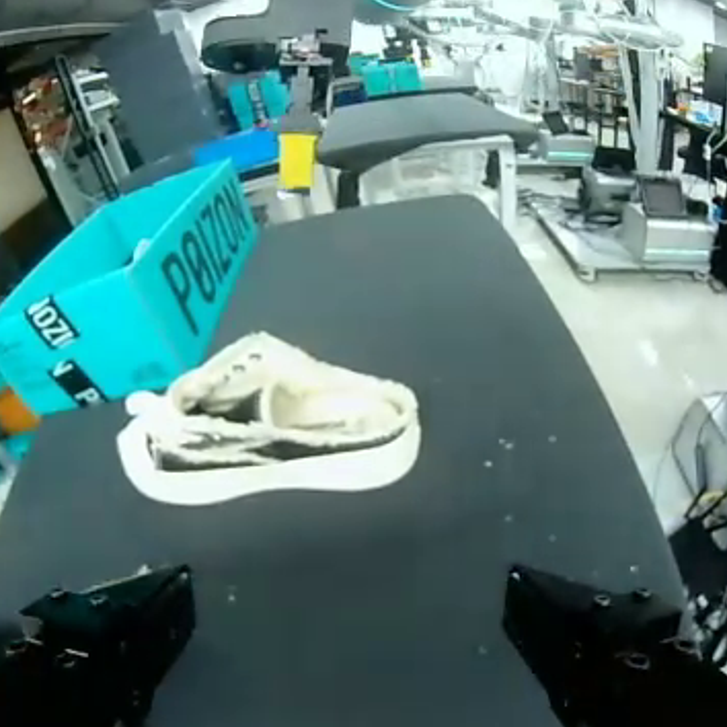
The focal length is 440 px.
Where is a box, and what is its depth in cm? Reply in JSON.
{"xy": [118, 313], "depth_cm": 38.9}
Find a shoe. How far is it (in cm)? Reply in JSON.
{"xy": [309, 446], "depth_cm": 30.7}
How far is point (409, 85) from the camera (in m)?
2.114
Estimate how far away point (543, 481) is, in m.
0.300
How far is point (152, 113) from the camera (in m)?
1.331
